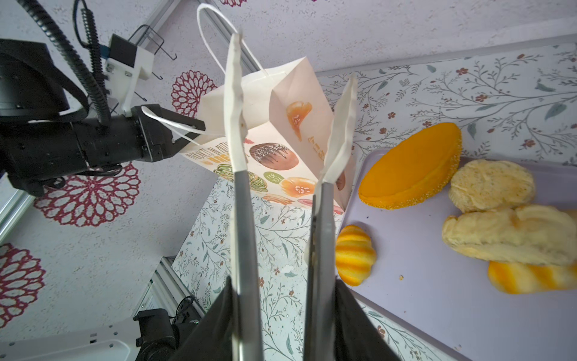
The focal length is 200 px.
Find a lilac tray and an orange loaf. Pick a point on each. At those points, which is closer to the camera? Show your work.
Lilac tray: at (496, 326), depth: about 24.9 cm
Orange loaf: at (411, 173), depth: about 31.7 cm
Comparison: 24.9 < 31.7
Closer to the camera: lilac tray
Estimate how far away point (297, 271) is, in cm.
41.7
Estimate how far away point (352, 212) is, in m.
0.40
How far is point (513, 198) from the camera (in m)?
0.25
